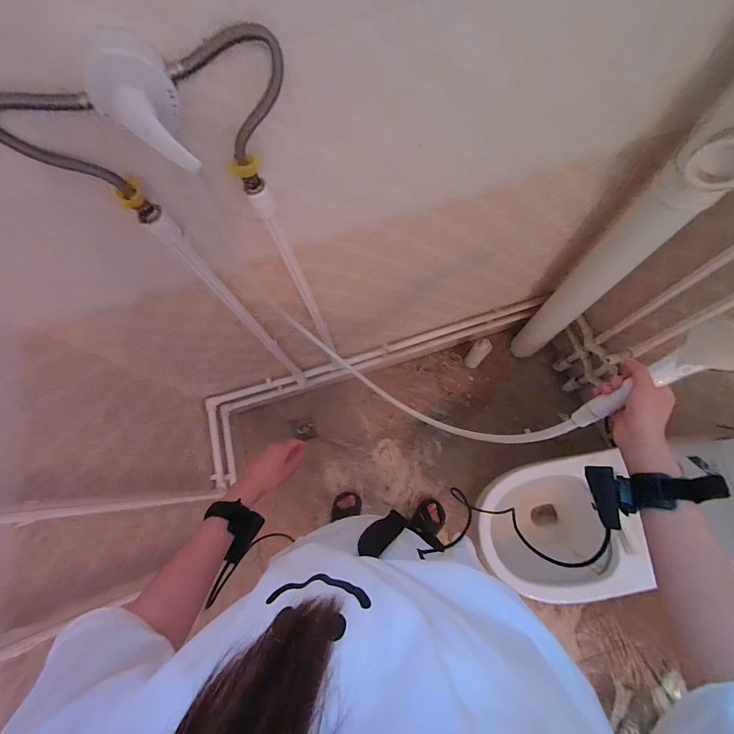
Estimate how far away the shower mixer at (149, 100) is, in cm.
30.4
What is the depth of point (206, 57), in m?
0.343
